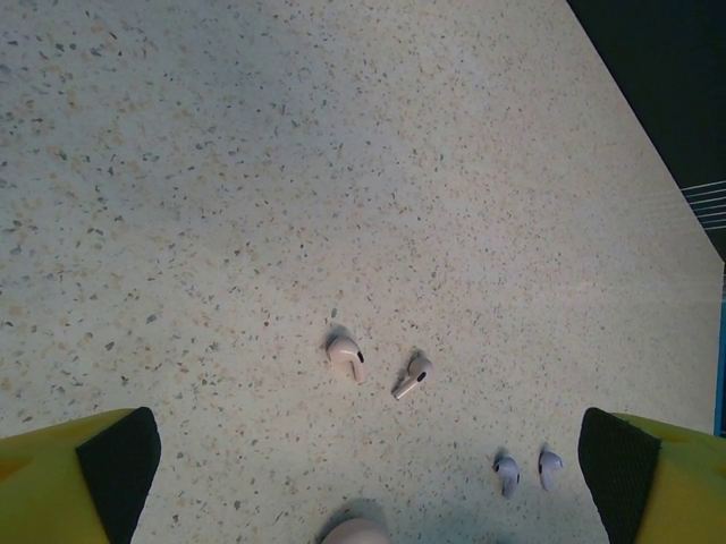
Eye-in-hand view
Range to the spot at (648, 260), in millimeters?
~540 millimeters
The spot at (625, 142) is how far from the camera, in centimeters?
~52.0 centimeters
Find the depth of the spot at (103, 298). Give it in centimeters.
~17.9 centimeters
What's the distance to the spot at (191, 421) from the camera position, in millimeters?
~197 millimeters
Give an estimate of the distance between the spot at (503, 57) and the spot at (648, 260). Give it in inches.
~13.1 inches
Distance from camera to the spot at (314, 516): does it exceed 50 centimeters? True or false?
False
